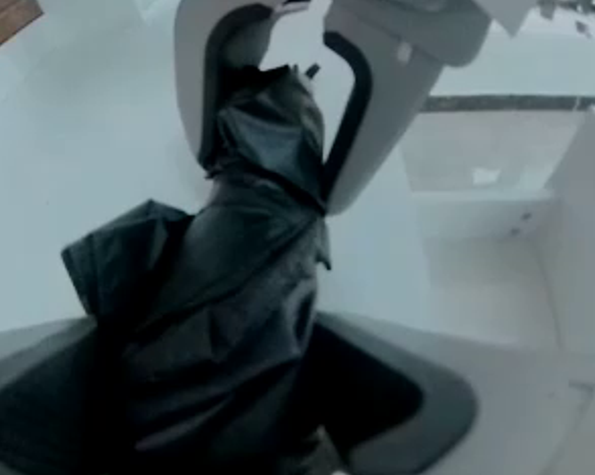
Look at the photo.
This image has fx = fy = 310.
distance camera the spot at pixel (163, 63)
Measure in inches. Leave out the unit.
13.8
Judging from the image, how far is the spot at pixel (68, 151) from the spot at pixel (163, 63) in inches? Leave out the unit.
7.6
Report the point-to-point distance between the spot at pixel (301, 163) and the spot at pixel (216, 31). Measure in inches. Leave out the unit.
2.8
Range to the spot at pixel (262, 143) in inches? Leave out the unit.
5.2
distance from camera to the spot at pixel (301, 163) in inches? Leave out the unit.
5.5
